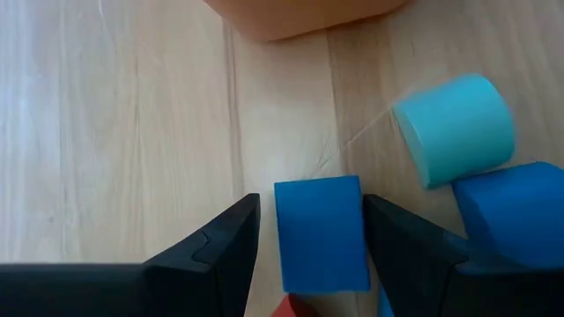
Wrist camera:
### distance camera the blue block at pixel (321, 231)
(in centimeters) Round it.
10

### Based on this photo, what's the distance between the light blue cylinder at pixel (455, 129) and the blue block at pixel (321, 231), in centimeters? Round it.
6

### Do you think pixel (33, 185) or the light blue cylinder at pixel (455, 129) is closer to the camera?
light blue cylinder at pixel (455, 129)

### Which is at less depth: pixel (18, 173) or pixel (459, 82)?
pixel (459, 82)

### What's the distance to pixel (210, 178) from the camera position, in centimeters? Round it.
13

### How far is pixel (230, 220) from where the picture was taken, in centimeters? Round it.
8

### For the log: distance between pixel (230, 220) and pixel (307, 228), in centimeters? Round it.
3

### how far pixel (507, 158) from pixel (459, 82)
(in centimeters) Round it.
3

